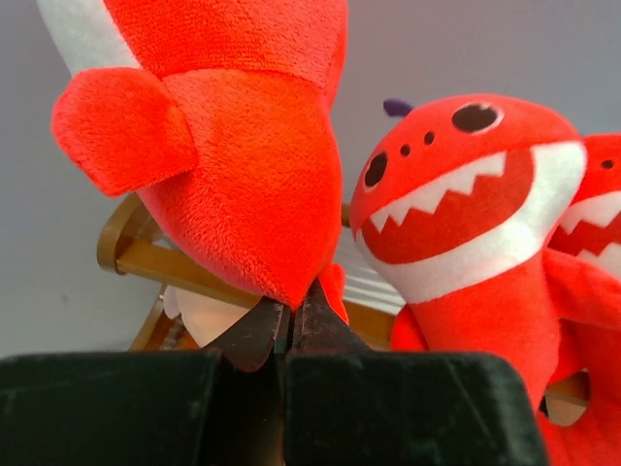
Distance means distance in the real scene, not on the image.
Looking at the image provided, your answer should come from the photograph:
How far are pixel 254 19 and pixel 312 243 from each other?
6.4cm

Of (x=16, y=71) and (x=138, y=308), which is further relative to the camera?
(x=138, y=308)

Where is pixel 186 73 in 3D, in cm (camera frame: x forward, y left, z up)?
(10.2, 3.4, 4.4)

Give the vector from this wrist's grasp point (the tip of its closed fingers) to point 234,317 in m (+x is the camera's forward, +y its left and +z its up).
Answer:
(0.128, 0.052, -0.042)

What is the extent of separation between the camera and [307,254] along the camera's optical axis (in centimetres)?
11.5

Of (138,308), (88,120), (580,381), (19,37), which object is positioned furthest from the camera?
(138,308)

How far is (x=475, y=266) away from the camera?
0.568 feet

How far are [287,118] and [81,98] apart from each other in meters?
0.051

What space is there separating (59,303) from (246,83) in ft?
1.203

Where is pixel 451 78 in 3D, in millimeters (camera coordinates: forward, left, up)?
(309, -113, 131)

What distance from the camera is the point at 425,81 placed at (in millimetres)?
303

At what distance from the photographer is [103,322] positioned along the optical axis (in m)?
0.406

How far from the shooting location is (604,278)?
0.163m

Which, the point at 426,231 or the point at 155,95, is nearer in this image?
the point at 155,95

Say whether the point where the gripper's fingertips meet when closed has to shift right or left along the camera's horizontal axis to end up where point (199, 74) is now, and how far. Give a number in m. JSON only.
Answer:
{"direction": "left", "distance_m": 0.025}

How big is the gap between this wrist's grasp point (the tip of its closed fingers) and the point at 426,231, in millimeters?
72

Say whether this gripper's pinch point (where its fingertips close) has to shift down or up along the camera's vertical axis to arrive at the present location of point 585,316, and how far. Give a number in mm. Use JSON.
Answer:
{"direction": "down", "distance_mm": 19}

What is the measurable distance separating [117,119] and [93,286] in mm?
338

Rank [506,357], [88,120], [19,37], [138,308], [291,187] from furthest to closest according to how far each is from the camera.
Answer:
[138,308] > [19,37] > [506,357] > [291,187] > [88,120]

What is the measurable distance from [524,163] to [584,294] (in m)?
0.064

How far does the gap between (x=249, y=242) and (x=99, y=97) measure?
4.9 centimetres

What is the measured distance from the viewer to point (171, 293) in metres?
0.307

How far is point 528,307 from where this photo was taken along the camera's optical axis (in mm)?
169

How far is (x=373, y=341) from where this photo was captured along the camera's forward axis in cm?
22.2

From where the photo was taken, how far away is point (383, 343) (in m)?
0.221

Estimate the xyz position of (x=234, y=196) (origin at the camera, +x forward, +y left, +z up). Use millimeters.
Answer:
(104, 22, 11)

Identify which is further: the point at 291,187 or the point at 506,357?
the point at 506,357
